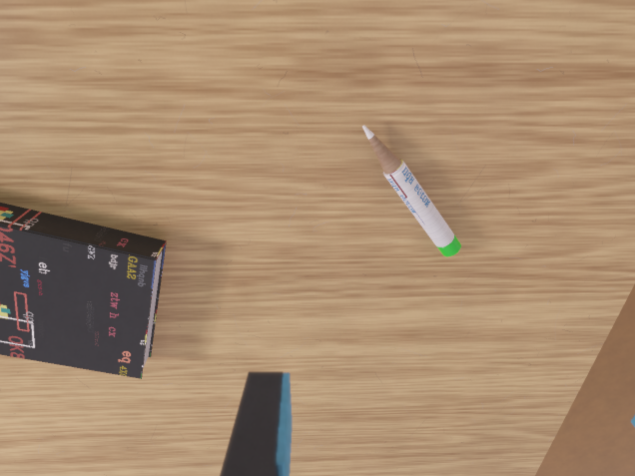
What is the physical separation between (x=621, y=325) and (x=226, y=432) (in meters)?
1.60

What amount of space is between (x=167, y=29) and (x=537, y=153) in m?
0.25

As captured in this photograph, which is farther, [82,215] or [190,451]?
[190,451]

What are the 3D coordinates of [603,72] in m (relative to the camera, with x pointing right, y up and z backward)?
(0.176, 0.102, -0.247)

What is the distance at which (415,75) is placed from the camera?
0.805ft

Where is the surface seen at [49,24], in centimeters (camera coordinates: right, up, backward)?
(-15.1, 12.0, -22.6)

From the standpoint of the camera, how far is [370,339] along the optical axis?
1.184ft

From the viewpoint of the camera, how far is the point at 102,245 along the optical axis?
0.28 meters

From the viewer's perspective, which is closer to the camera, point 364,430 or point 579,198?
point 579,198

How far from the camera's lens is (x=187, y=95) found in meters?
0.25

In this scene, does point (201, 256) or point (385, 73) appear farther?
point (201, 256)

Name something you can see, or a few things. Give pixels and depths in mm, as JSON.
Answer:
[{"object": "marker", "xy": [414, 197], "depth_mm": 271}, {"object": "book", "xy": [76, 291], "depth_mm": 293}]

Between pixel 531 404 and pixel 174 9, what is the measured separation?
0.47 m

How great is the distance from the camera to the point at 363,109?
10.05 inches

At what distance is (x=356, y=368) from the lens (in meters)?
0.38

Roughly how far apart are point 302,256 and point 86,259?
0.15 meters

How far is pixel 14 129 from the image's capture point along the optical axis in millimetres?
256

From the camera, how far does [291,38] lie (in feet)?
0.77
